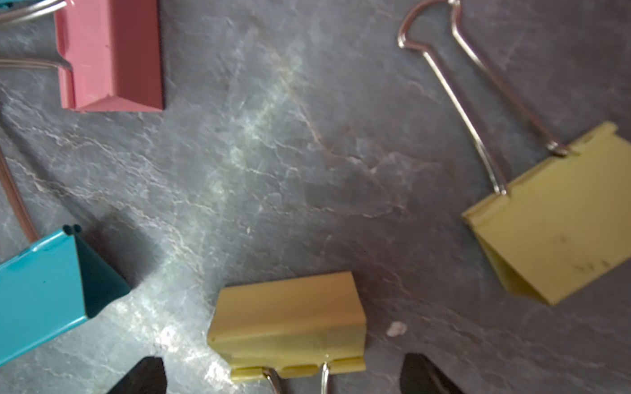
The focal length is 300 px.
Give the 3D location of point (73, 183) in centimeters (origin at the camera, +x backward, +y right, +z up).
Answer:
(-11.1, -9.9, 0.5)

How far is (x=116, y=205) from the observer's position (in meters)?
0.112

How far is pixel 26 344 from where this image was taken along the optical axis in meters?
0.090

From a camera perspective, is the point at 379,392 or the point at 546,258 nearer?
the point at 546,258

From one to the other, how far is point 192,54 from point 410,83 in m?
0.081

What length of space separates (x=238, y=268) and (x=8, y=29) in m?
0.128

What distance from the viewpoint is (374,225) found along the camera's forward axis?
11.6 cm

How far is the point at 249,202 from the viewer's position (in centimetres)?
11.4

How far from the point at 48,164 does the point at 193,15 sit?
0.266ft

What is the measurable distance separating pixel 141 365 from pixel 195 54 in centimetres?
10.0

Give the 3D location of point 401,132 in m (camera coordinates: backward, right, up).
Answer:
(-0.114, 0.030, 0.022)

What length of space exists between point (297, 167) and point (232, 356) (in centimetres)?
6.6

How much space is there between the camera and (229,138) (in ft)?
0.369

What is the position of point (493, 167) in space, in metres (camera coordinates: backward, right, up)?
(-0.114, 0.061, 0.009)

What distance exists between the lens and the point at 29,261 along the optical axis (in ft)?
0.316

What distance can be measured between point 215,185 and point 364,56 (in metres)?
0.070

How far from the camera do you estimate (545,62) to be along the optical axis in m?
0.115

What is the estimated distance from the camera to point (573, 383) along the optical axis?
4.80 inches

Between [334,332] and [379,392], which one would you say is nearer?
[334,332]

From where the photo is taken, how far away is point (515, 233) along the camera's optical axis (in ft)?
0.341
